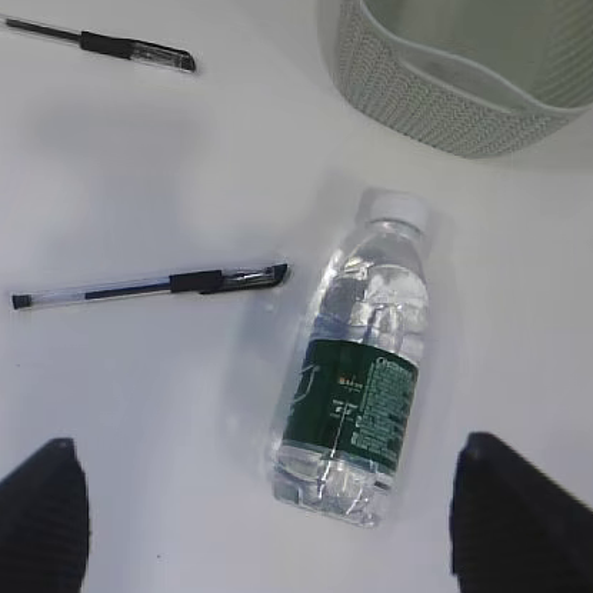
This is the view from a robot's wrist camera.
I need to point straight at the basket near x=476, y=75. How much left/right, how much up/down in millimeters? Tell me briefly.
109 millimeters right and 34 millimeters up, then it's aligned.
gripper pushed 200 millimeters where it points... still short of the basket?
Yep.
